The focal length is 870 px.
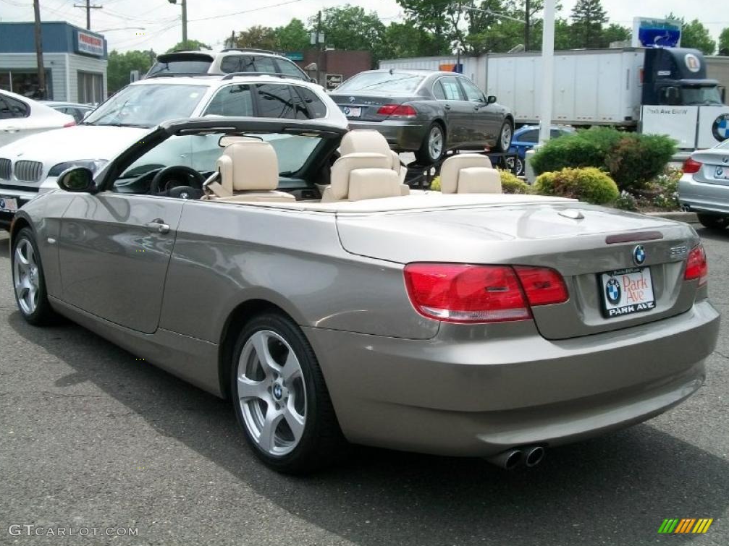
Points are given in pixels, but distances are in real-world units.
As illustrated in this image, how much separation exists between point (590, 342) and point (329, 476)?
1236 mm

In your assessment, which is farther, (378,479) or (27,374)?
(27,374)

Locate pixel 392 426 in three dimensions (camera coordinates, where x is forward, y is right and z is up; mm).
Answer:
(3202, 104, -564)

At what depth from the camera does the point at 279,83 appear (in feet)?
32.2

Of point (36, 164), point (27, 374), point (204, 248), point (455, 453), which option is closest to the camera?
point (455, 453)

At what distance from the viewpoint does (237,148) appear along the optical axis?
4468mm

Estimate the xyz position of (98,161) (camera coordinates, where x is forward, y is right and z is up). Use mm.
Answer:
(8378, -2554, 1072)

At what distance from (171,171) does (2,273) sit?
12.4 feet

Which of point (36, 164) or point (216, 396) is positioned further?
point (36, 164)

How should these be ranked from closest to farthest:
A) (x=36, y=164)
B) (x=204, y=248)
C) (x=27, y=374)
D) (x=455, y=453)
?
1. (x=455, y=453)
2. (x=204, y=248)
3. (x=27, y=374)
4. (x=36, y=164)

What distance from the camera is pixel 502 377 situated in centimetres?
301

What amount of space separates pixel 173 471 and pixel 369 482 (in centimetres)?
85

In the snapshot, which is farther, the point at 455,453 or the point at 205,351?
the point at 205,351

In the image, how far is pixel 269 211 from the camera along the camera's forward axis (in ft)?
12.5

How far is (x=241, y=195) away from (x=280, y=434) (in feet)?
4.33

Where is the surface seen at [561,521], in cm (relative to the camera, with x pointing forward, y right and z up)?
(332, 75, -95)

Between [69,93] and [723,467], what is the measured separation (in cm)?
4185

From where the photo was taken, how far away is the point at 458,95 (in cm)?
1494

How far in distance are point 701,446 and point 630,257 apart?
4.14 feet

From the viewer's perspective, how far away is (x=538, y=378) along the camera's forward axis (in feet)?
10.0

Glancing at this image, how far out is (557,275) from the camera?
3.18m

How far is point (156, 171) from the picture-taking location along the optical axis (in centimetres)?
516

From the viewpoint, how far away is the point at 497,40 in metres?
76.5
